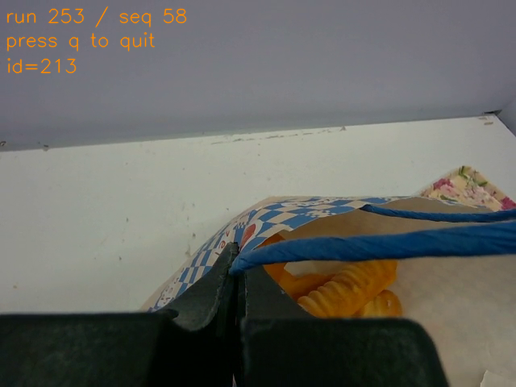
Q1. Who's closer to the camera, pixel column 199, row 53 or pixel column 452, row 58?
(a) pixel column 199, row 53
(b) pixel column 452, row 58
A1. a

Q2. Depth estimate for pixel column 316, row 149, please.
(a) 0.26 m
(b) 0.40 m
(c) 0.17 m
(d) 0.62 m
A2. d

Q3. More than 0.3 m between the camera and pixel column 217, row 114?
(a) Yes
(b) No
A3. a

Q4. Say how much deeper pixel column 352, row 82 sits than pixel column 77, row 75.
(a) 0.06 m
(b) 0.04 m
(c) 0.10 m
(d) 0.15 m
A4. d

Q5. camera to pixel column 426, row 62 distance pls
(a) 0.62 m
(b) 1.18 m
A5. a

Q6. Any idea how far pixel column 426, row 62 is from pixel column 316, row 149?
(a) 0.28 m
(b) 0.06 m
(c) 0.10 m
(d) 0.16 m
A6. a

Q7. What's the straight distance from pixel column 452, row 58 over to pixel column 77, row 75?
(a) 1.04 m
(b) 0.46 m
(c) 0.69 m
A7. c

